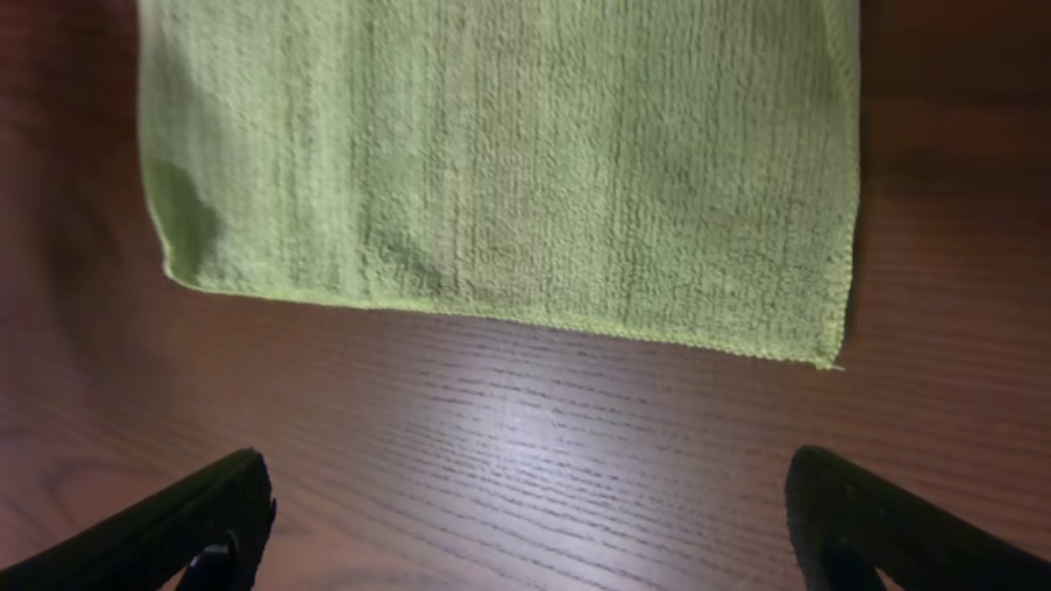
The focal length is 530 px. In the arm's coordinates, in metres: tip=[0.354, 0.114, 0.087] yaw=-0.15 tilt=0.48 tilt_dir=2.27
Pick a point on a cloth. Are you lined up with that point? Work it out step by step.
Cloth: at (552, 163)
Going straight down, the gripper lands at: (625, 363)
Error right in the picture ≈ -0.027 m
Error up in the picture ≈ 0.070 m
Picture right, in the arm's axes = (cos(yaw), sin(yaw)) = (cos(-0.15), sin(-0.15)) = (0.989, -0.149)
Picture up, in the arm's axes = (-sin(yaw), cos(yaw)) = (0.149, 0.989)
Move = error right × picture right + error up × picture up = -0.027 × (0.989, -0.149) + 0.070 × (0.149, 0.989) = (-0.016, 0.073) m
Target = tip + move = (0.354, 0.114) + (-0.016, 0.073) = (0.338, 0.187) m
Length of the move = √((-0.016)² + 0.073²) = 0.075 m
Lined up (within 0.02 m)? 0.075 ≥ 0.02, so no
